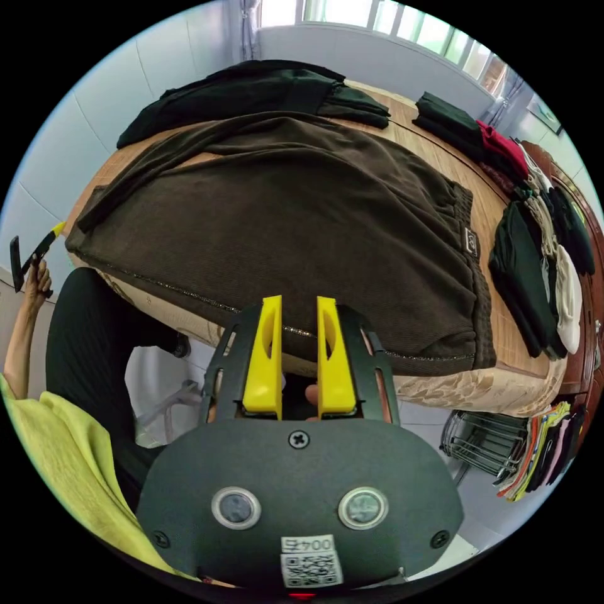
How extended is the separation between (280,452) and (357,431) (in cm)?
2.5

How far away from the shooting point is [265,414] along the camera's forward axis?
0.200 ft

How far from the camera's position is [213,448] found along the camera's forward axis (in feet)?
0.135

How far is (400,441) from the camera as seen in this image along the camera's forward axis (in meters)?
0.042

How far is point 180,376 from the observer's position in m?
0.736

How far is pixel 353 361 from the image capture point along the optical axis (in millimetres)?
77

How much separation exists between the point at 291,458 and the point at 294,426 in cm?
1.0

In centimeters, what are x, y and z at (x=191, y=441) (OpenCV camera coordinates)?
(-3.8, 4.6, 4.2)

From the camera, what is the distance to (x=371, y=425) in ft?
0.157

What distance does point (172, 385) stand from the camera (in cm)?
72.6

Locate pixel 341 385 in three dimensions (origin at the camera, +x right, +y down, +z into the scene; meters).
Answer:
(0.016, 0.033, 0.068)

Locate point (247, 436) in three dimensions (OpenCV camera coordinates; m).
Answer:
(-0.018, 0.042, 0.046)

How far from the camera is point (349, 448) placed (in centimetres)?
4.3

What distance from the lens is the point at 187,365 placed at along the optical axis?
29.30 inches
